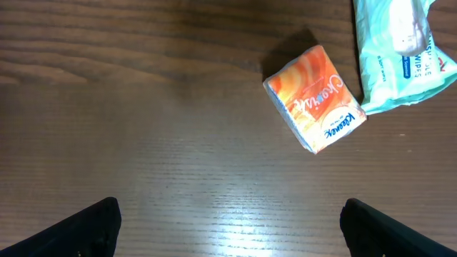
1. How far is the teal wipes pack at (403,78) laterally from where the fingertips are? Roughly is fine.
right: 14 cm
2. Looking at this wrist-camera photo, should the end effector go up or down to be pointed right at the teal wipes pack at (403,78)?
up
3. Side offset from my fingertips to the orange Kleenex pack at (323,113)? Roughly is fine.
right: 7 cm
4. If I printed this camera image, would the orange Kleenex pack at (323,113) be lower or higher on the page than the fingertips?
higher
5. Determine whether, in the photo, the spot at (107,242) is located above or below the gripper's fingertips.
below
